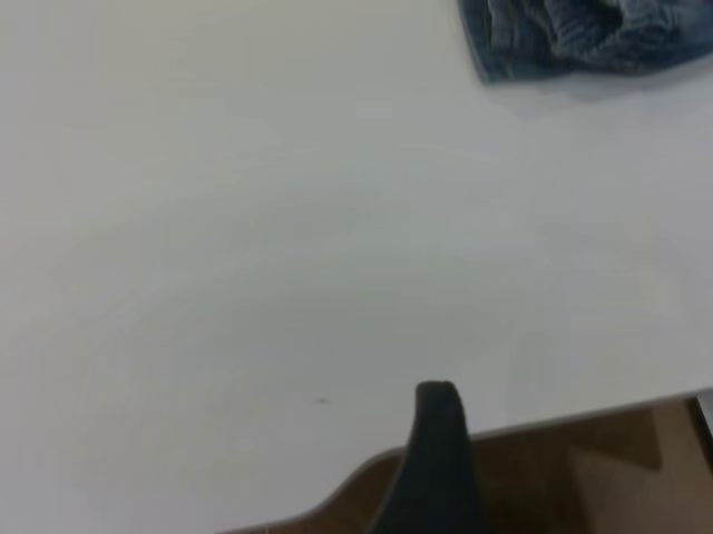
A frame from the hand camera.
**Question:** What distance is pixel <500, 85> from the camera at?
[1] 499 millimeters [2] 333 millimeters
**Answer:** 1

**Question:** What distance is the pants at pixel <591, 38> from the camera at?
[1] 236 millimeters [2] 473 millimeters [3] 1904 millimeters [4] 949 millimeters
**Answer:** 2

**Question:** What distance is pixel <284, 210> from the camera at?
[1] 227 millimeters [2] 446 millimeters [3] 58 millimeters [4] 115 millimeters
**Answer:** 2

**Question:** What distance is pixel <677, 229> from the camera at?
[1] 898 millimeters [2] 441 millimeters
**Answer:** 2

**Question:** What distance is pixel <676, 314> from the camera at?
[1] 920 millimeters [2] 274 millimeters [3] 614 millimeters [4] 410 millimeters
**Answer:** 4

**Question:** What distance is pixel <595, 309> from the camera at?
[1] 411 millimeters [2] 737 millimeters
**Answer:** 1

